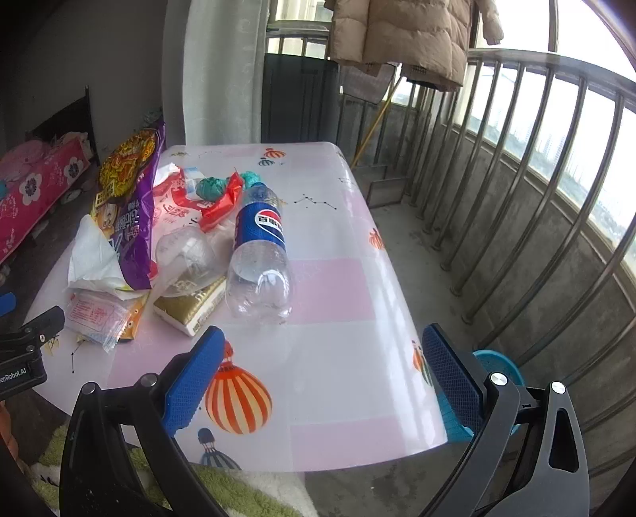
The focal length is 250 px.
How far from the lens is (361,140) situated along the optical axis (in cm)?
152.4

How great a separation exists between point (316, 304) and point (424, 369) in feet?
0.45

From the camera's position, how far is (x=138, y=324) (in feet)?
0.69

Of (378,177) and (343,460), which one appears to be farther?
(378,177)

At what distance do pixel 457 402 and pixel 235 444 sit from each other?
0.17 metres

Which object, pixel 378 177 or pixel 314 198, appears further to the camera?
pixel 378 177

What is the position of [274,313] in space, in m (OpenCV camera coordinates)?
(-0.044, 0.046, 0.212)

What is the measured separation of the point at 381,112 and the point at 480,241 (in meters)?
0.90

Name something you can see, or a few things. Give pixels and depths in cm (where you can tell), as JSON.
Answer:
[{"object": "beige jacket", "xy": [402, 35]}, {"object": "metal railing", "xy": [544, 201]}, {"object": "blue bin", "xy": [493, 365], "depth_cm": 50.4}, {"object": "Pepsi bottle", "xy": [260, 254], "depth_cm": 21.4}]

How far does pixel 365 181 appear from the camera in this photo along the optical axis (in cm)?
132.1

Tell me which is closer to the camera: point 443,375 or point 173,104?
point 443,375

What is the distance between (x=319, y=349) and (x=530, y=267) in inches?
33.38

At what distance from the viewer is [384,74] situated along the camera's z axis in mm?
1057

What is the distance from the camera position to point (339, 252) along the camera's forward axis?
12.84 inches

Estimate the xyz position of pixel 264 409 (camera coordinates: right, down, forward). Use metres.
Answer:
(-0.049, 0.124, 0.173)

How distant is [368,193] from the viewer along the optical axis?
51.18 inches

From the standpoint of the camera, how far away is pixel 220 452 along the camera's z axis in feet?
0.46

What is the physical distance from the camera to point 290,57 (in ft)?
2.46
